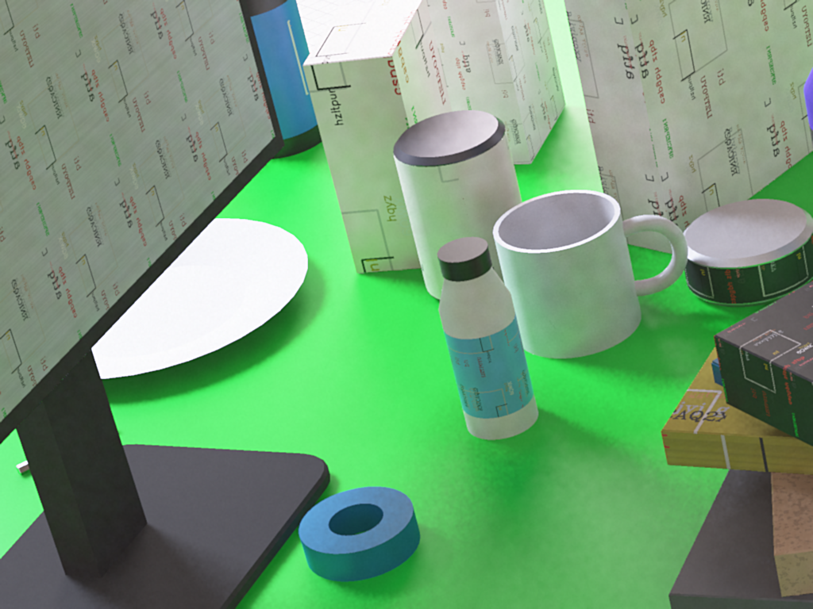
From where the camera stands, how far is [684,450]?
4.547ft

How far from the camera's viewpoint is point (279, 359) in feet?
5.598

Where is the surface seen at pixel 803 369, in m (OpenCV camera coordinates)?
(0.196, 0.032, 1.299)

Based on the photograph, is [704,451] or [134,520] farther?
[134,520]

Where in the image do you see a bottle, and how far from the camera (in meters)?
(484, 342), 1.528 meters

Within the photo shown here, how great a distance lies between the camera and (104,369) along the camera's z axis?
171.8 cm

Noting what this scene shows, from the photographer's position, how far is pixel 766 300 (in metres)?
1.625

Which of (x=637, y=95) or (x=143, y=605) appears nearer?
(x=143, y=605)

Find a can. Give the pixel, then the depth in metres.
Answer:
(749, 253), 1.619 metres

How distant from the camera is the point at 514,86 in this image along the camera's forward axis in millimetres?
1851

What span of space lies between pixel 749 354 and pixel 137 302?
0.608 meters

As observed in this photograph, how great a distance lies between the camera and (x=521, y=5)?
186.9 centimetres

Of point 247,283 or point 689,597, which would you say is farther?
point 247,283

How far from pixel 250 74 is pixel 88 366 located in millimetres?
237

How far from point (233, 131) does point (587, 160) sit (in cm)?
35.3

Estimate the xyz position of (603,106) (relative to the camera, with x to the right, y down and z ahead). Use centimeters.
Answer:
(12.7, -12.8, 169.0)

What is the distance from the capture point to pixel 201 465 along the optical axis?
1589 mm

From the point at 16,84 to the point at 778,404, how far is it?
0.437 m

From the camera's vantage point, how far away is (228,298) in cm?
179.0
